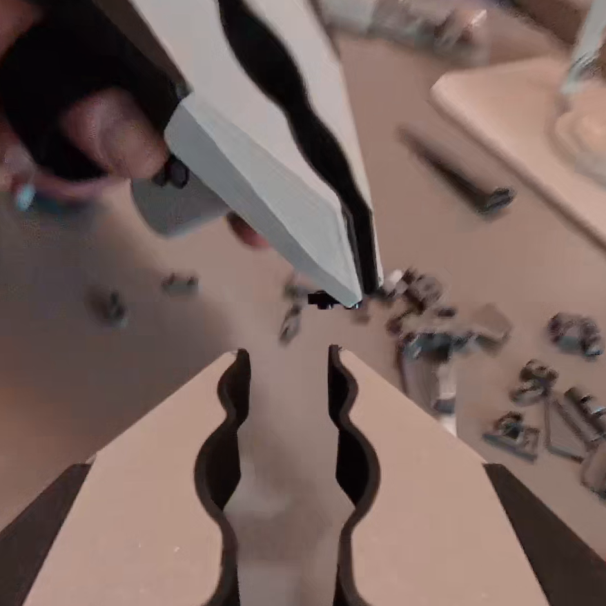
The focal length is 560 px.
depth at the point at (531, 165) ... 38 centimeters
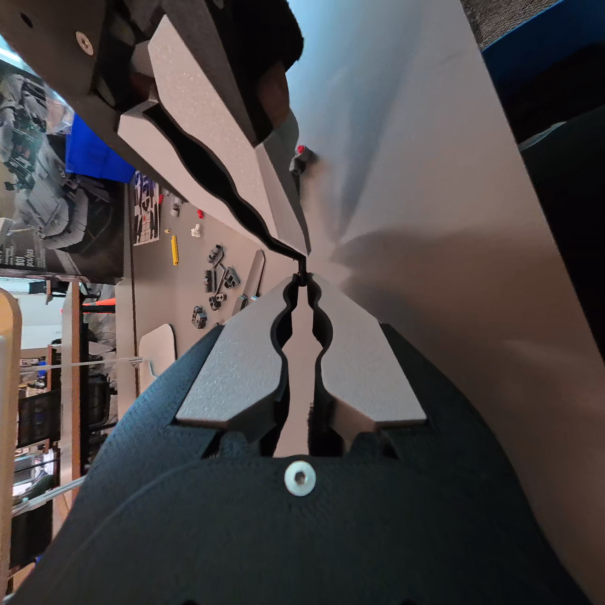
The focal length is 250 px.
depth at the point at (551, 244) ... 10 centimeters
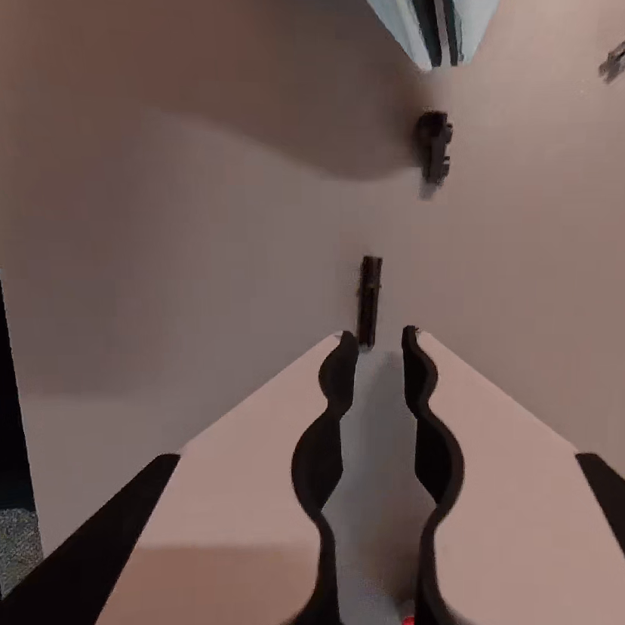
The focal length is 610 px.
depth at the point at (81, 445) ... 17 centimeters
